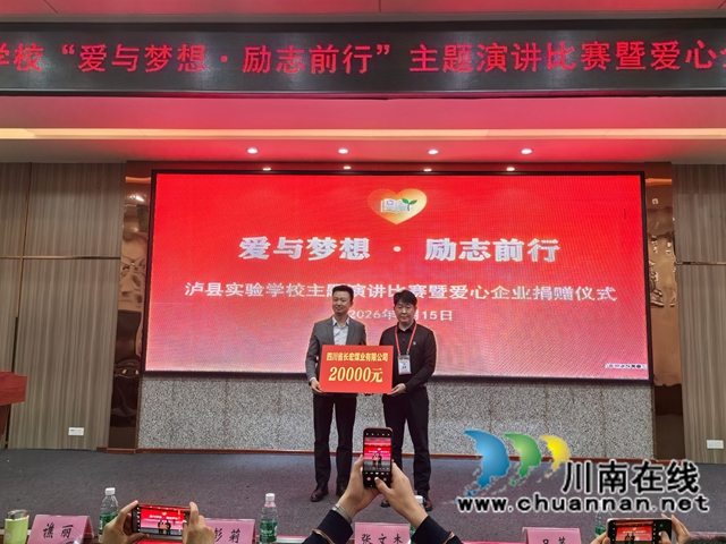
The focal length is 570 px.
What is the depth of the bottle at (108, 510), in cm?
208.7
